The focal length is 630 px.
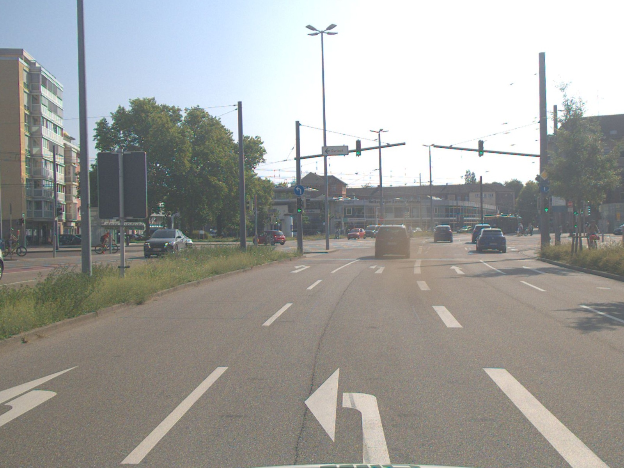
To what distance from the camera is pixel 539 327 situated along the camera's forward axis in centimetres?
1004

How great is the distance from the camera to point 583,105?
2639cm

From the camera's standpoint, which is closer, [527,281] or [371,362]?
[371,362]

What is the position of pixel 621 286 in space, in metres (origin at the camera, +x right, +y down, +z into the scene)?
(8.37, 1.35, 16.69)

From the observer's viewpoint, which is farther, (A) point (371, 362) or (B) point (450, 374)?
(A) point (371, 362)

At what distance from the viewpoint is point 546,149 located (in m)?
28.1

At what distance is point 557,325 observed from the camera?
1020cm

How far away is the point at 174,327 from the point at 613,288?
1178 cm

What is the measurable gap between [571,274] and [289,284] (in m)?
10.0

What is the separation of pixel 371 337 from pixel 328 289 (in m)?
7.02

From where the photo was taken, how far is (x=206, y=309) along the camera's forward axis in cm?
1224

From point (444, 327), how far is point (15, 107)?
83580mm

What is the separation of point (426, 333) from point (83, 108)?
8.80 m

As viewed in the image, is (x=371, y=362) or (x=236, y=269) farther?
(x=236, y=269)

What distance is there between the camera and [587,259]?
76.3ft

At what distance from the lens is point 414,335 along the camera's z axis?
30.2 ft

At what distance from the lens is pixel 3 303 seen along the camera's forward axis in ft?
33.5

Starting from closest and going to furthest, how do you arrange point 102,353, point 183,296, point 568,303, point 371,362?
1. point 371,362
2. point 102,353
3. point 568,303
4. point 183,296

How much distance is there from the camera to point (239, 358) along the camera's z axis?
7663mm

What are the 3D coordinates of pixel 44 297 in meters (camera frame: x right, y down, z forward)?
(-4.36, 0.98, 10.46)

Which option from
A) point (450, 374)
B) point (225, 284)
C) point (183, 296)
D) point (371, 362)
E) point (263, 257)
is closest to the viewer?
point (450, 374)

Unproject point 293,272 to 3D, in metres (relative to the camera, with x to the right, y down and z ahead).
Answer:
(-0.66, 1.29, 22.38)

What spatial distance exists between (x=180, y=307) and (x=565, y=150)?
19.6 m
